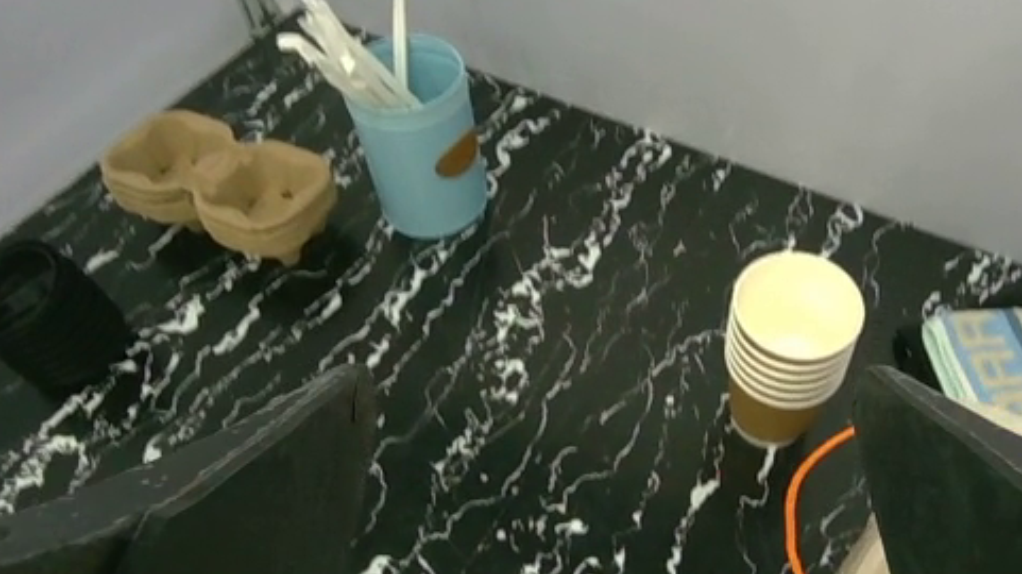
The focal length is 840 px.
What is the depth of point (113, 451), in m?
0.666
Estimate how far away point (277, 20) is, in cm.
105.6
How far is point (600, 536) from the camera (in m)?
0.622
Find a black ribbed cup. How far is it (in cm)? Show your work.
Position in the image: (30, 307)
Edge pixels: (11, 365), (79, 271)
Span in the image = √((79 − 11)² + (365 − 271)²) = 116 px
Real span ≈ 9.0 cm
Distance = focal length × real span / span in the image = 840 × 9.0 / 116 = 65.2 cm
